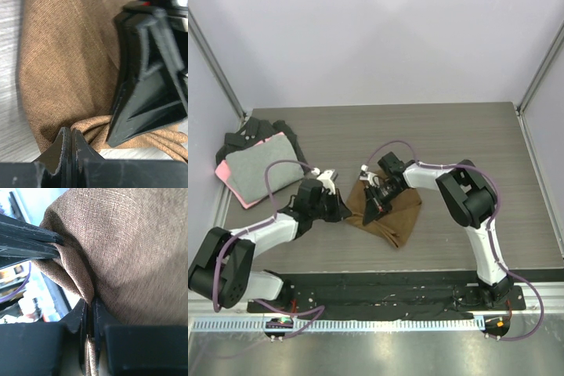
[INFO] the napkin located at <61, 69> from gripper fingertips: 6.5 cm.
